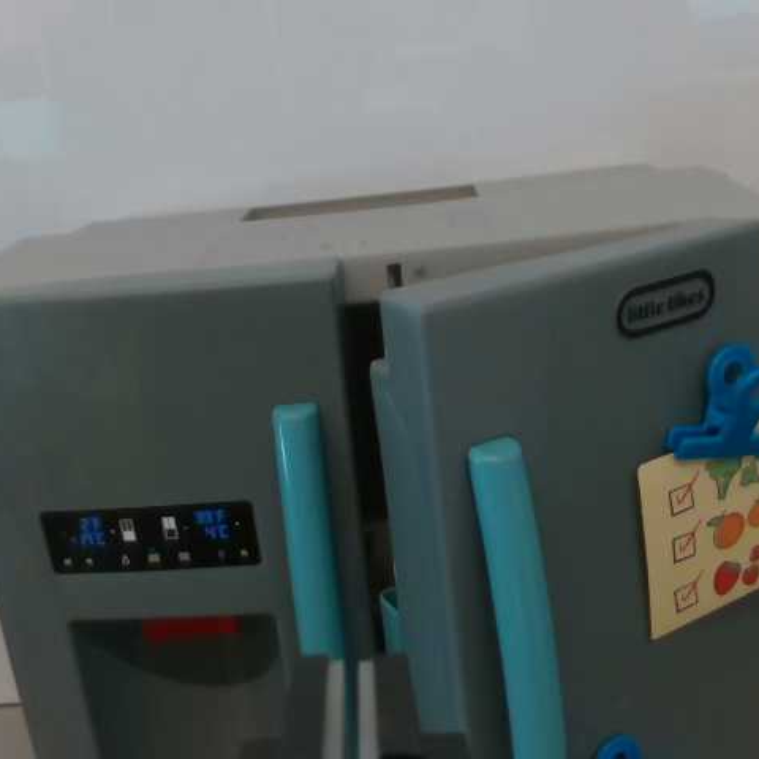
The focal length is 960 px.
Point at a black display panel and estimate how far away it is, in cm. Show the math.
Position in the image: (151, 538)
Edges: (46, 544), (254, 532)
Size in the image = √((254 - 46)² + (544 - 532)²) = 208 px
Real size ≈ 9.3 cm
Depth = focal length × real size / size in the image = 960 × 9.3 / 208 = 42.9 cm
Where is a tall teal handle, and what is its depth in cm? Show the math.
Position in the image: (519, 607)
Edges: (493, 604), (548, 596)
Size in the image = √((548 - 493)² + (604 - 596)²) = 56 px
Real size ≈ 2.0 cm
Depth = focal length × real size / size in the image = 960 × 2.0 / 56 = 34.3 cm
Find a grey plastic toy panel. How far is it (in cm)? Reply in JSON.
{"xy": [560, 475], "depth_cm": 35.5}
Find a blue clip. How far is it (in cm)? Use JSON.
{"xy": [731, 396], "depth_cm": 38.1}
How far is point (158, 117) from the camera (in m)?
0.624
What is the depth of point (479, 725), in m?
0.358
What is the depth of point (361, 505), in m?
0.410
